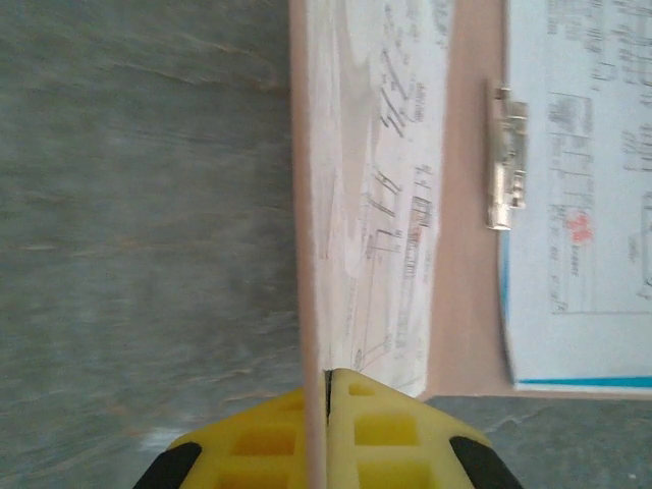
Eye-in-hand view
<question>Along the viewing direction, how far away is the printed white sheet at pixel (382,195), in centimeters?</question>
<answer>23.3 centimeters</answer>
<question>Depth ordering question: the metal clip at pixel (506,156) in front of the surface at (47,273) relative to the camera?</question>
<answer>No</answer>
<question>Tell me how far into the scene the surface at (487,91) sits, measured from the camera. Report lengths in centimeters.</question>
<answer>25.8 centimeters</answer>
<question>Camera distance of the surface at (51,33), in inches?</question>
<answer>8.7 inches</answer>
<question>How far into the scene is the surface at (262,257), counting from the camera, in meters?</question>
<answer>0.232 meters</answer>
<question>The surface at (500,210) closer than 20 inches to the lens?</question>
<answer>Yes</answer>
